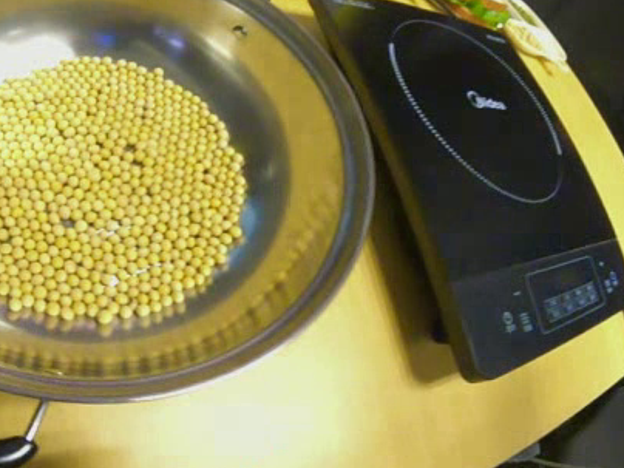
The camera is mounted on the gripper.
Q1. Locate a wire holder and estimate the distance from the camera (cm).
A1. No wire holder in this image

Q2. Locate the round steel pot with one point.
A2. (85, 170)

